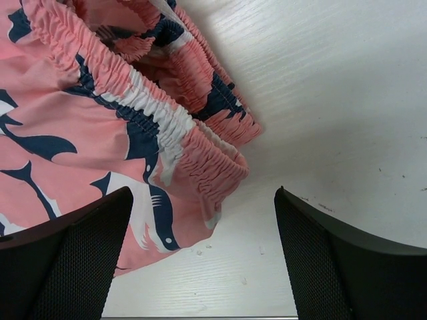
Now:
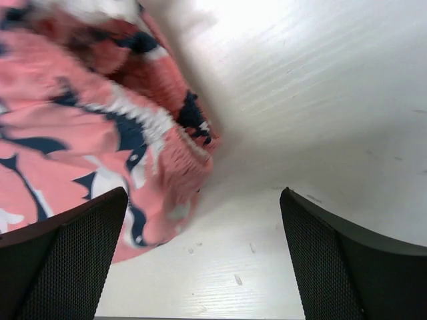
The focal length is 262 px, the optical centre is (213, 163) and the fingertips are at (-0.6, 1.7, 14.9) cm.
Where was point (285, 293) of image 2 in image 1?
[288, 292]
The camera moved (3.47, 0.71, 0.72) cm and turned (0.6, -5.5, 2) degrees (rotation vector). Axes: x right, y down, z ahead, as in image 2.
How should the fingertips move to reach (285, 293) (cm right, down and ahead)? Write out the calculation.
Same point in image 1: (288, 292)
Lens distortion: small
With the camera's turn undone = (288, 292) rotated by (-0.6, 5.5, -2) degrees = (321, 297)
Parallax in x = 321 − 285 = 36 px
Pixels from centre = 321 − 213 = 108 px
Depth = (focal length × move right − pixels from centre × move ahead) ÷ parallax = (262 × 3.47 − 108 × 0.72) ÷ 36 = (909.14 − 77.76) ÷ 36 = 831.38 ÷ 36 = 23.1 cm
Right of the camera ≈ 6.4 cm
Down from the camera ≈ 11.7 cm
From the fingertips = (right, down, depth) − fingertips = (6.4, 11.7, 23.1) − (-0.6, 1.7, 14.9) = (7.0, 10.0, 8.2) cm
Between the fingers? no
